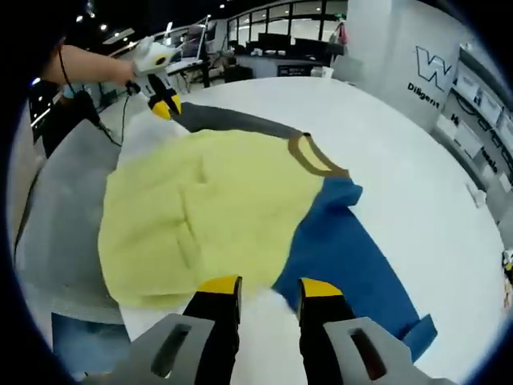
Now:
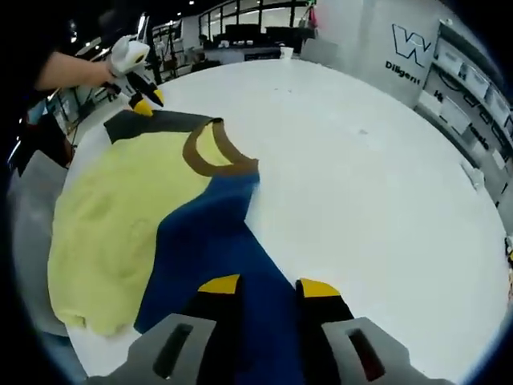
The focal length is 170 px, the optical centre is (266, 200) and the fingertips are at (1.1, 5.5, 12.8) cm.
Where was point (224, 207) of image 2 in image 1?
[340, 202]
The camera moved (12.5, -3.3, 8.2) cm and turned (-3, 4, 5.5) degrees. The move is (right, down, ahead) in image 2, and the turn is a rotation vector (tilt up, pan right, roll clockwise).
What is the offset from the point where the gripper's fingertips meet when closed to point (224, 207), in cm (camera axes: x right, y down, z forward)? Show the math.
Same point in image 1: (340, 202)
Lens distortion: too large to triangulate
Depth ~ 13.5 cm
Right of the camera = (x - centre x) * depth / focal length = (224 - 266) * 13.5 / 170 = -3.3 cm
Down from the camera = (y - centre y) * depth / focal length = (207 - 200) * 13.5 / 170 = 0.6 cm
Offset = (right, down, depth) - fingertips = (-3.3, 0.6, 13.5) - (1.1, 5.5, 12.8) = (-4.4, -4.9, 0.7) cm
Between the fingers? no
